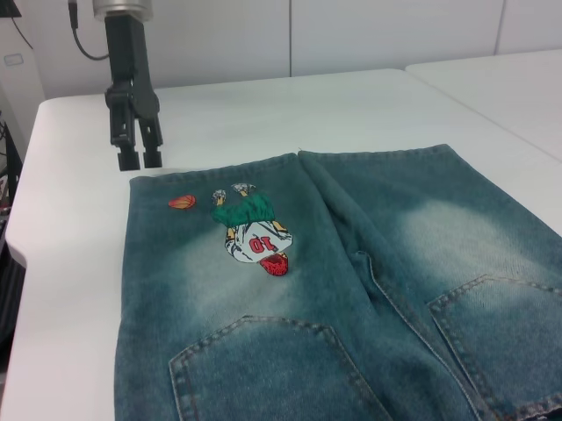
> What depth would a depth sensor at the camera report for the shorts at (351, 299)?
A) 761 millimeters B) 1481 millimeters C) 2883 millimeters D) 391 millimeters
D
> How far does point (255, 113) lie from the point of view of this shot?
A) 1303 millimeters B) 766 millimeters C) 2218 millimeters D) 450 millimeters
B
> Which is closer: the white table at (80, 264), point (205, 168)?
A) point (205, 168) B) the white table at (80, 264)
B
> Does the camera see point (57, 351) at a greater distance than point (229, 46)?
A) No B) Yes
A
